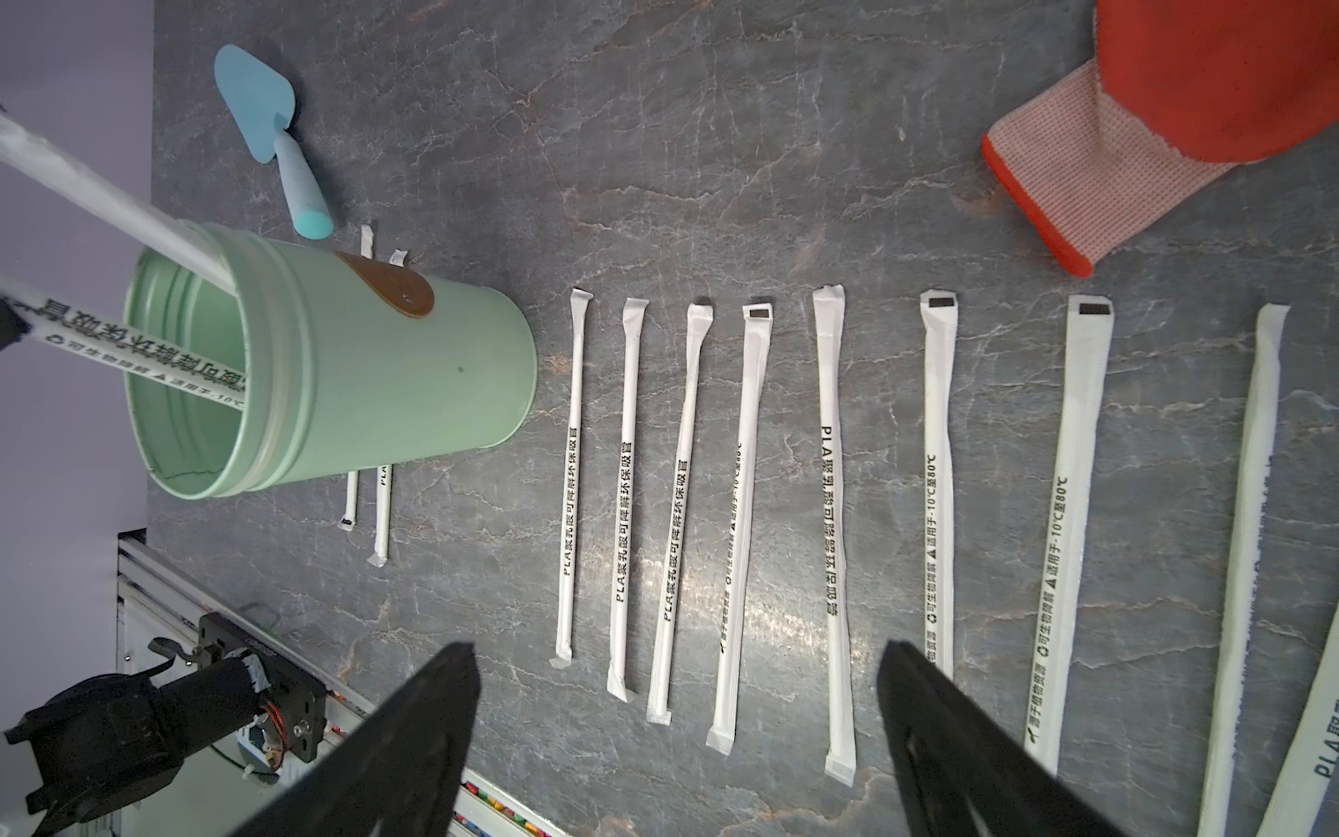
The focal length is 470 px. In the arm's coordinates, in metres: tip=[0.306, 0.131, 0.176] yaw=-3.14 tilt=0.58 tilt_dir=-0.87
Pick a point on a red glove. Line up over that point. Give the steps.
Red glove: at (1206, 85)
Spot straight below the gripper: (795, 503)
Error right in the image ≈ 0.146 m
Error up in the image ≈ 0.160 m
Image right, in the arm's axes = (cos(yaw), sin(yaw)) = (cos(-3.14), sin(-3.14)) = (-1.000, -0.002)
Image up, in the arm's axes = (-sin(yaw), cos(yaw)) = (0.002, -1.000)
Move = error right · image right + error up · image up = 0.146 · (-1.000, -0.002) + 0.160 · (0.002, -1.000) = (-0.146, -0.160) m
Target = tip + move = (0.306, 0.131) + (-0.146, -0.160) = (0.160, -0.029) m
Length of the move = √((-0.146)² + (-0.160)²) = 0.217 m
Lined up before moving (within 0.02 m)? 0.217 ≥ 0.02, so no
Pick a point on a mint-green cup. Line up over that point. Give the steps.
Mint-green cup: at (374, 388)
Spot straight below the gripper: (795, 503)
Error right in the image ≈ -0.172 m
Error up in the image ≈ 0.053 m
Image right, in the arm's axes = (cos(yaw), sin(yaw)) = (cos(-3.14), sin(-3.14)) = (-1.000, -0.002)
Image up, in the arm's axes = (-sin(yaw), cos(yaw)) = (0.002, -1.000)
Move = error right · image right + error up · image up = -0.172 · (-1.000, -0.002) + 0.053 · (0.002, -1.000) = (0.172, -0.053) m
Target = tip + move = (0.306, 0.131) + (0.172, -0.053) = (0.478, 0.078) m
Length of the move = √(0.172² + (-0.053)²) = 0.180 m
Lined up before moving (within 0.02 m)? 0.180 ≥ 0.02, so no
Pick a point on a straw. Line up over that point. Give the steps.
Straw: at (183, 239)
Spot straight below the gripper: (795, 503)
Error right in the image ≈ -0.189 m
Error up in the image ≈ 0.101 m
Image right, in the arm's axes = (cos(yaw), sin(yaw)) = (cos(-3.14), sin(-3.14)) = (-1.000, -0.002)
Image up, in the arm's axes = (-sin(yaw), cos(yaw)) = (0.002, -1.000)
Move = error right · image right + error up · image up = -0.189 · (-1.000, -0.002) + 0.101 · (0.002, -1.000) = (0.189, -0.101) m
Target = tip + move = (0.306, 0.131) + (0.189, -0.101) = (0.495, 0.030) m
Length of the move = √(0.189² + (-0.101)²) = 0.214 m
Lined up before moving (within 0.02 m)? 0.214 ≥ 0.02, so no
